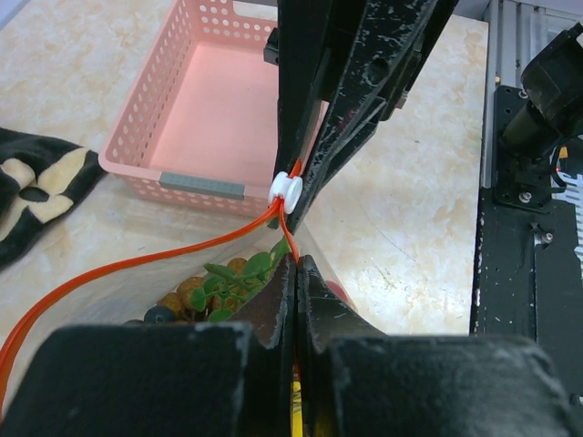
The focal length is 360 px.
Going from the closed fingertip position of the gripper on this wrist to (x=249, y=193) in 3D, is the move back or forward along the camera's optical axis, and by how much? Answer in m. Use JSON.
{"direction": "forward", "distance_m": 0.178}

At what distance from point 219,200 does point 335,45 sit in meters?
0.266

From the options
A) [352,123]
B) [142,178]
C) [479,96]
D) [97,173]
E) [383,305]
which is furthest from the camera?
[479,96]

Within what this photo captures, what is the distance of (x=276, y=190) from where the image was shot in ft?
0.479

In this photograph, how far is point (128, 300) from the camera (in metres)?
0.363

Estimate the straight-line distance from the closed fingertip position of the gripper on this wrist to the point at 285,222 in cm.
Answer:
2.1

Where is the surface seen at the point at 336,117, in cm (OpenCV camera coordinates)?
(1.6, -3.9, 13.8)

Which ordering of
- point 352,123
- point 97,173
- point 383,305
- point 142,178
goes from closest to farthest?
point 352,123, point 142,178, point 383,305, point 97,173

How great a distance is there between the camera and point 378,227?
1.353 feet

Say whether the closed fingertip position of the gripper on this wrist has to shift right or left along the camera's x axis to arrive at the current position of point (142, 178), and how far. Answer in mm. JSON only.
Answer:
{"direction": "left", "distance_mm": 145}

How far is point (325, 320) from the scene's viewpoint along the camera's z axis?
0.082m

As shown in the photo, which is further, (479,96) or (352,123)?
(479,96)

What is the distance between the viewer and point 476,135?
47.9 centimetres

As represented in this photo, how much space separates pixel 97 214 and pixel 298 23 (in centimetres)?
36.0

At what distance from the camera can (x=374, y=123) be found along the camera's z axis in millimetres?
188

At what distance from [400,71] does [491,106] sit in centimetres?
42.7

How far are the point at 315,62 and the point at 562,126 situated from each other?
36.3 cm

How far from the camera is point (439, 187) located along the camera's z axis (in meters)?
0.440

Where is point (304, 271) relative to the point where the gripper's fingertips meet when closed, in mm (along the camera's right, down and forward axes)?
(2, -1, -27)

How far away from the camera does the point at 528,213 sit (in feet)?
1.393

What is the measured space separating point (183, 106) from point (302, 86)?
0.379 meters

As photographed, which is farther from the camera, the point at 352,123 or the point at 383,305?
the point at 383,305

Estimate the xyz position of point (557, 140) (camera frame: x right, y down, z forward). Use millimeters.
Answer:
(301, -91, 406)

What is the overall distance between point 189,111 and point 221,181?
0.185 m

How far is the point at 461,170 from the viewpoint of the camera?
0.452 m

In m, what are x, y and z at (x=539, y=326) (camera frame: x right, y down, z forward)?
(0.254, 0.112, 0.367)

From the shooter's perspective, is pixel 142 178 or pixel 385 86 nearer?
pixel 385 86
